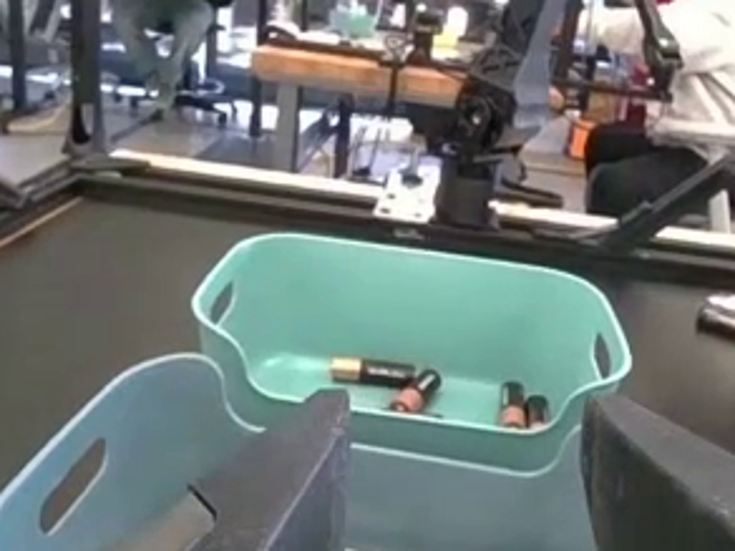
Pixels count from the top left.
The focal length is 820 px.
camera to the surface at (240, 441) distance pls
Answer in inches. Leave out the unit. 13.7
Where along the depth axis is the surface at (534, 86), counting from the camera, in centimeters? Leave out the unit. 70.7
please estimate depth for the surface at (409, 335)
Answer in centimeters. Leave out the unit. 51.2
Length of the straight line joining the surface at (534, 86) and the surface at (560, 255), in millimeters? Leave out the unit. 194
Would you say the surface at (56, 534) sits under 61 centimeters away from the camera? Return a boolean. true
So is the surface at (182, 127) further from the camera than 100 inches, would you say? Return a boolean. true
